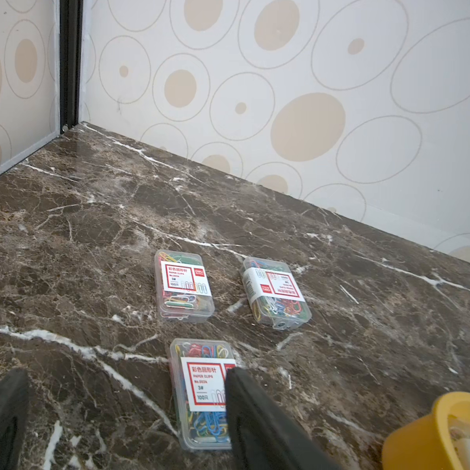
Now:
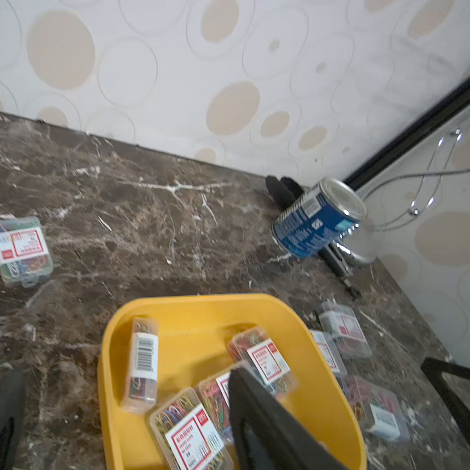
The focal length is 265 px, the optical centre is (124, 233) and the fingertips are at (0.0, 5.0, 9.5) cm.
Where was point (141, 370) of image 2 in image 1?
out of view
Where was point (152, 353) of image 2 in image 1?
out of view
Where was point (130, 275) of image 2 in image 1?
[396, 364]
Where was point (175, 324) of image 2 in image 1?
out of view
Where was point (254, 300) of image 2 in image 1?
out of view
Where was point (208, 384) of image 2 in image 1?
out of view
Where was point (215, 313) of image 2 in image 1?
out of view
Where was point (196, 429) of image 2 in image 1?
out of view
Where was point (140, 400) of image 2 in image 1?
out of view
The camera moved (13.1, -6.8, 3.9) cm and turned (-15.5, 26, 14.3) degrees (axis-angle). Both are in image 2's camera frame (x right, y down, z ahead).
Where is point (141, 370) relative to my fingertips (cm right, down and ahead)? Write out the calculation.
Match in image 1: out of view, so can't triangulate
Estimated depth ≈ 22.0 cm
Right of the camera ≈ 1.4 cm
Down from the camera ≈ 10.7 cm
From the fingertips = (right, down, depth) - fingertips = (1.4, 10.7, 22.0) - (0.0, 5.0, 9.5) = (1.4, 5.7, 12.5) cm
If I closed now, would that point be between the fingertips? no
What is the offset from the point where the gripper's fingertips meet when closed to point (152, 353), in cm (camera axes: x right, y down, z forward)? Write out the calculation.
Match in image 1: out of view, so can't triangulate
Estimated depth ≈ 23.0 cm
Right of the camera ≈ 2.5 cm
Down from the camera ≈ 9.7 cm
From the fingertips = (right, down, depth) - fingertips = (2.5, 9.7, 23.0) - (0.0, 5.0, 9.5) = (2.5, 4.7, 13.5) cm
If I closed now, would that point be between the fingertips? no
